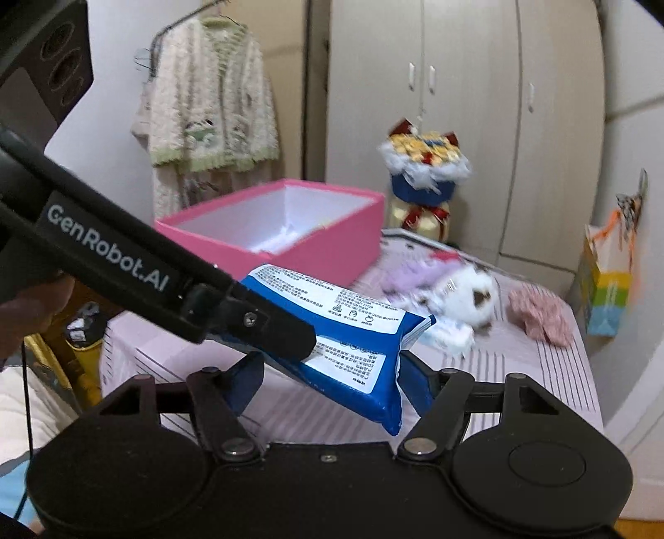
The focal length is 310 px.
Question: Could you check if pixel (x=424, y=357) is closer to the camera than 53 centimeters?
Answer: Yep

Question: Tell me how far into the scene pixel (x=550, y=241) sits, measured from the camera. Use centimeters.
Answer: 91.4 centimeters

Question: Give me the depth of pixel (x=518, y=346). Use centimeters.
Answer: 33.2 centimeters

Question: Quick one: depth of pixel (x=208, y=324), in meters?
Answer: 0.073 meters

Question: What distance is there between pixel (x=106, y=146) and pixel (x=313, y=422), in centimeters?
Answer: 160.2 centimeters

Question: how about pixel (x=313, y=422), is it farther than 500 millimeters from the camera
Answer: Nope

